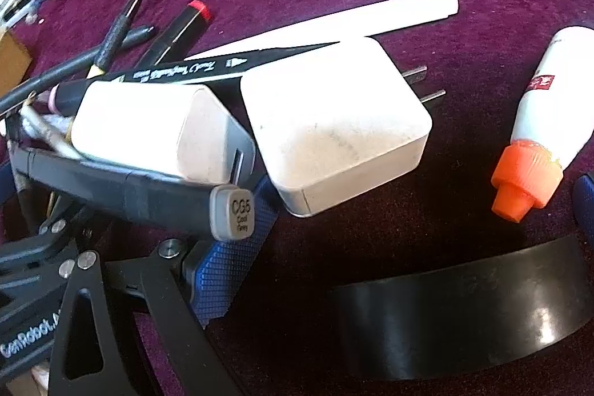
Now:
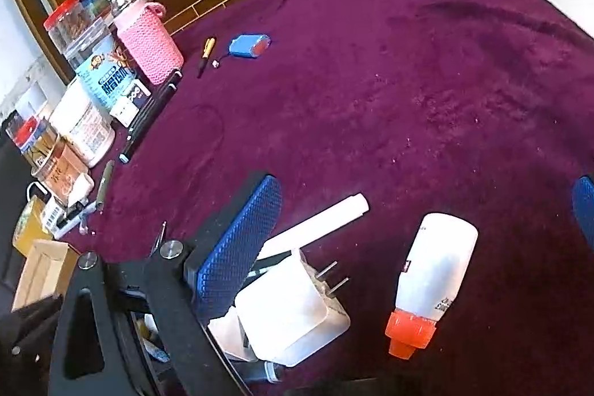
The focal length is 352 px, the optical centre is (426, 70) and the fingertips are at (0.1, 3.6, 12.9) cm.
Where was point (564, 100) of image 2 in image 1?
out of view
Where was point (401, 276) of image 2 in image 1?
[531, 96]
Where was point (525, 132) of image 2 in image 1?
out of view
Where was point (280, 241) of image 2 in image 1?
[320, 27]
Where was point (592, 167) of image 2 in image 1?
out of view
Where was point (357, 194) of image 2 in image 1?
out of view
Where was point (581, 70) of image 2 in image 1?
out of view
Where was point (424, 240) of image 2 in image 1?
[561, 55]
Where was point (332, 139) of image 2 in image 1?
out of view
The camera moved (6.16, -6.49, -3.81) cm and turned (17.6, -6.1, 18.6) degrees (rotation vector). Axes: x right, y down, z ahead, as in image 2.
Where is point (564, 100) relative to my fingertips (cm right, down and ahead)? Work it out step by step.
Same point in image 1: out of view, so can't triangulate
Depth ≈ 20.5 cm
Right of the camera ≈ 8.5 cm
Down from the camera ≈ 1.8 cm
From the fingertips = (right, down, depth) - fingertips = (8.5, 1.8, 20.5) - (0.1, 3.6, 12.9) = (8.4, -1.8, 7.6) cm
Between the fingers? no
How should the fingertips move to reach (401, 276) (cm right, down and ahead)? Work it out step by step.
Same point in image 1: (531, 96)
Lens distortion: large, but it mostly cancels out here
Corrected for the turn = (531, 96) rotated by (-17.6, 6.1, -18.6) degrees = (602, 166)
Parallax in x = 602 - 401 = 201 px
Pixels from centre = 602 - 426 = 176 px
Depth = (focal length · move right - pixels from centre · move ahead) / parallax = (352 · 6.16 - 176 · (-3.81)) / 201 = (2168.32 - (-670.56)) / 201 = 2838.88 / 201 = 14.1 cm
Right of the camera ≈ -1.1 cm
Down from the camera ≈ 9.4 cm
From the fingertips = (right, down, depth) - fingertips = (-1.1, 9.4, 14.1) - (0.1, 3.6, 12.9) = (-1.2, 5.8, 1.2) cm
Between the fingers? no
